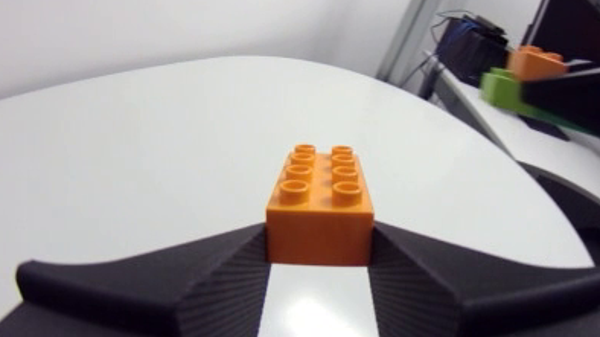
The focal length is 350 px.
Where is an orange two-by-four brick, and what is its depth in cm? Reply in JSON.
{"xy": [320, 206], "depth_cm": 10.1}
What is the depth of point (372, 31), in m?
1.147
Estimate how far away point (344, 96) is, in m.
0.747
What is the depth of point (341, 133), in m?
0.613
